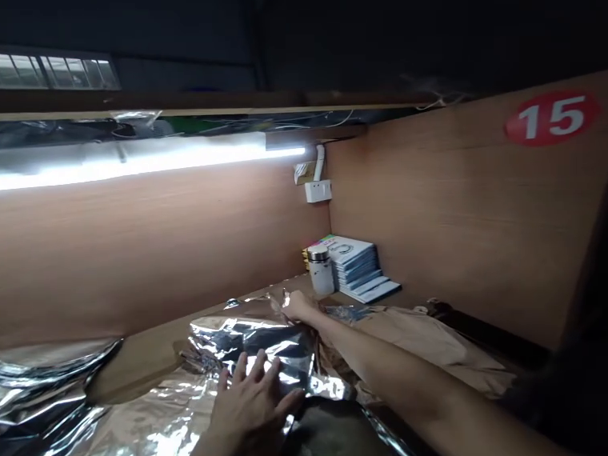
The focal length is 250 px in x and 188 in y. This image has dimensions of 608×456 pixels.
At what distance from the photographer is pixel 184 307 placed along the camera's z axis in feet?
2.284

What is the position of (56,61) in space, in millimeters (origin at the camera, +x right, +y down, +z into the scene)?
(-2016, -1816, 1715)

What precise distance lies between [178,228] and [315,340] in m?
0.478

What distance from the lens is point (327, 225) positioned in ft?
3.086

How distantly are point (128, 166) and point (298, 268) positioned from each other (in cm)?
69.6

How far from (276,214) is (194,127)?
0.397 meters

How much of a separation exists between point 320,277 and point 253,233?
264 millimetres

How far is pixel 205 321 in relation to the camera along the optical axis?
0.566 m

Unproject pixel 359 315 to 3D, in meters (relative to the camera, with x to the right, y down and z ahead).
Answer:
(0.142, 0.305, 0.711)

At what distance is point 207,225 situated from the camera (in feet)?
2.154

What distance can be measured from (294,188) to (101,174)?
1.736 feet

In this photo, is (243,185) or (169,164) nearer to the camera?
(169,164)

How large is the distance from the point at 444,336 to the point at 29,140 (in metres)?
0.901

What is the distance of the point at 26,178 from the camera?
1.052ft

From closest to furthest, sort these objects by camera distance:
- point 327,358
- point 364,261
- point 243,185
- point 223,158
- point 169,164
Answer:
1. point 169,164
2. point 223,158
3. point 327,358
4. point 243,185
5. point 364,261

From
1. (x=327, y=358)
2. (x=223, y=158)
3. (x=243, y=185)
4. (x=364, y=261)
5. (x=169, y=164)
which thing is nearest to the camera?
(x=169, y=164)

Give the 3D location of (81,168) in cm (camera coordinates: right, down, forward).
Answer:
(-35.0, -12.4, 34.7)

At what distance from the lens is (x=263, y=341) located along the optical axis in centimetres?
54.5

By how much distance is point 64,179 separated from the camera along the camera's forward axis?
1.123 feet

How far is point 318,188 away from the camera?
83.3 centimetres

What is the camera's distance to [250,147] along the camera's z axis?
0.490 meters

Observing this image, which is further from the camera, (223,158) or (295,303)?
(295,303)

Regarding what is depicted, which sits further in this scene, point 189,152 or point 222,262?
point 222,262
